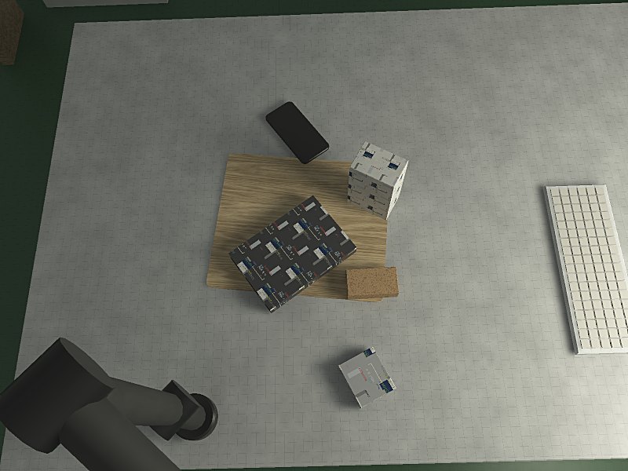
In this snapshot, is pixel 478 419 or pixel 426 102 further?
pixel 426 102

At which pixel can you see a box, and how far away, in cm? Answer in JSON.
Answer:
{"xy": [366, 377], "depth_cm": 105.4}

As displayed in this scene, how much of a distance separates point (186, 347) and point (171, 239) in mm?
234

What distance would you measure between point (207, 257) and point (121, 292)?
0.620 ft

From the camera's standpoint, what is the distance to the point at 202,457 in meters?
1.036

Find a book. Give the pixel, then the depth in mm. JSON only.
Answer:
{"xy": [292, 253], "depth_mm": 1145}

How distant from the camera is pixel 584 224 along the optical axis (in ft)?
3.842

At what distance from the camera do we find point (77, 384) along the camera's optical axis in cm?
44.3

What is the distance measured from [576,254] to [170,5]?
2.097m

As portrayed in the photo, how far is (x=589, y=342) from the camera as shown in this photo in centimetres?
108.1

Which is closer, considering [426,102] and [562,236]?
[562,236]

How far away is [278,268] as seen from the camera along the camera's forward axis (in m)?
1.134

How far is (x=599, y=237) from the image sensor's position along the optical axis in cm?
116.0

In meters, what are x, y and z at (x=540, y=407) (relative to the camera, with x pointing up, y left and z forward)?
(-0.323, -0.424, 1.053)

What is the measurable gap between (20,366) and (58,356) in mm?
774

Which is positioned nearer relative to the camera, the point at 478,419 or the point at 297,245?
the point at 478,419

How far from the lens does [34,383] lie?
44.0 centimetres

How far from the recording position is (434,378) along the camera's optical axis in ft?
3.535

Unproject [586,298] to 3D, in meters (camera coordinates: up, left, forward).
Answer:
(-0.125, -0.538, 1.110)
